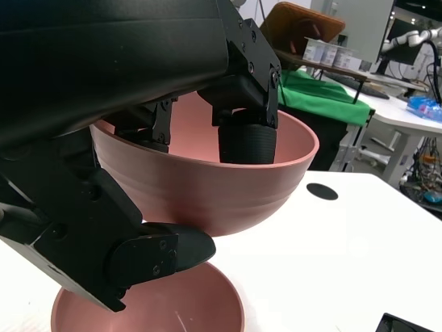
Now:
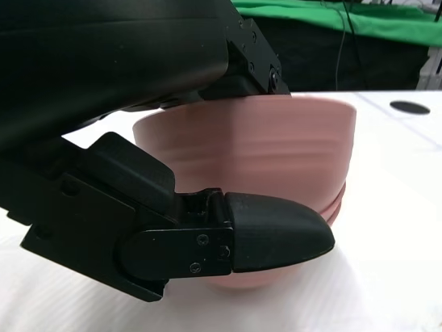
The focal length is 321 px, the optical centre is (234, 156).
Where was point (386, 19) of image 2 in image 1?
[314, 96]
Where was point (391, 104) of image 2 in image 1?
[308, 186]
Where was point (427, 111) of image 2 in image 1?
[336, 196]
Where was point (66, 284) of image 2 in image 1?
out of view
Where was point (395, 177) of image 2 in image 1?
[298, 272]
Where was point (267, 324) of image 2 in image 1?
out of view
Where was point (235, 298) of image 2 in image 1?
out of view
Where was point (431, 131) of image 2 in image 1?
[335, 219]
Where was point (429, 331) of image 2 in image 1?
out of view
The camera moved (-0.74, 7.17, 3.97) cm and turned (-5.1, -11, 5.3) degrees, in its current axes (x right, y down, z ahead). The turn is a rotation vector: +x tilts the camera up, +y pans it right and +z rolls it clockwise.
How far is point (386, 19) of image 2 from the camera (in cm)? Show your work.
Same point in image 1: (314, 96)
Lens distortion: small
With the camera's turn undone = (314, 96) rotated by (5.1, 11, -5.3) degrees = (378, 50)
Disparity in y = 50 - 19 = 31 px
Pixels from centre = 50 - 156 = -106 px
Depth = (focal length * move down - pixels from centre * move ahead) / disparity = (321 * 7.17 - (-106) * 3.97) / 31 = (2301.57 - (-420.82)) / 31 = 2722.39 / 31 = 87.8 cm
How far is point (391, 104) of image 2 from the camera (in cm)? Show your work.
Same point in image 1: (308, 186)
Lens distortion: small
With the camera's turn undone = (308, 186) rotated by (5.1, 11, -5.3) degrees = (378, 148)
Disparity in y = 148 - 104 = 44 px
Pixels from centre = 148 - 156 = -8 px
Depth = (focal length * move down - pixels from centre * move ahead) / disparity = (321 * 7.17 - (-8) * 3.97) / 44 = (2301.57 - (-31.76)) / 44 = 2333.33 / 44 = 53.0 cm
